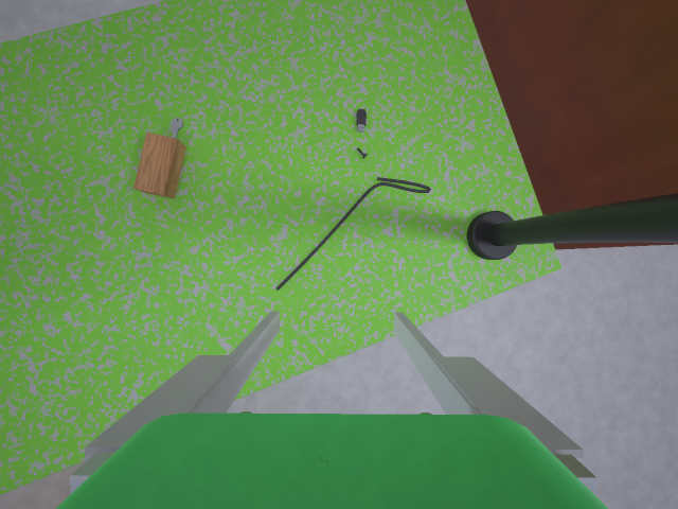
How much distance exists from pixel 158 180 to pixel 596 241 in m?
0.587

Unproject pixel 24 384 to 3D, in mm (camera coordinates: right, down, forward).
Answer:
(-508, 210, 384)

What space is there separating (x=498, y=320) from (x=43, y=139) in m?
1.530

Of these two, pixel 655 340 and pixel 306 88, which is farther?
pixel 655 340

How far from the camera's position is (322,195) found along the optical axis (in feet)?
1.405

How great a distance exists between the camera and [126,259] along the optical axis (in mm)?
401

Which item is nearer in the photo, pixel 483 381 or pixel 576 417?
pixel 483 381

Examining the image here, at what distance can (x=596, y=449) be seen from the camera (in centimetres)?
115.1

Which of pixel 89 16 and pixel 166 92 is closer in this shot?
pixel 166 92

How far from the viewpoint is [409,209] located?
0.440 meters

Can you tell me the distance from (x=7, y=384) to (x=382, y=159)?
0.726 m

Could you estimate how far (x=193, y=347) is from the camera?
0.406 m

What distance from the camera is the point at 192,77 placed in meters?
0.416

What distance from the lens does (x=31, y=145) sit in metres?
0.393

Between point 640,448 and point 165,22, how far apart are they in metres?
2.361

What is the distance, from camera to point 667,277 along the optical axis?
3.940ft

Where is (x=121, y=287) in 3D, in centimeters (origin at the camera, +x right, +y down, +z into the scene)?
(-36.5, 5.6, 39.9)
